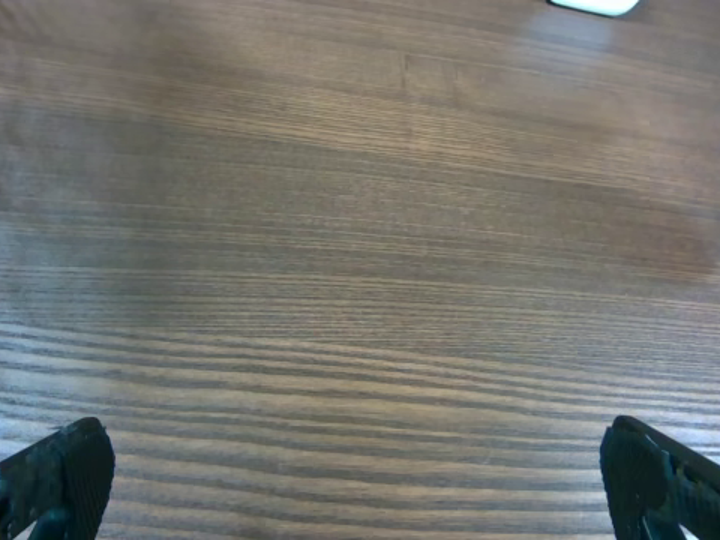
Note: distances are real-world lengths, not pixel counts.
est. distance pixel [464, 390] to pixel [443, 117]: 18 centimetres.
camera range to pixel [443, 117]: 31 centimetres.
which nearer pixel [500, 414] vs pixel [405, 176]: Pixel [500, 414].
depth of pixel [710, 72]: 41 centimetres.
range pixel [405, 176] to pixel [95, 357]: 18 centimetres.
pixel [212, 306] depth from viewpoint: 21 centimetres.
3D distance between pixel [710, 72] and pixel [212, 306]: 46 centimetres.
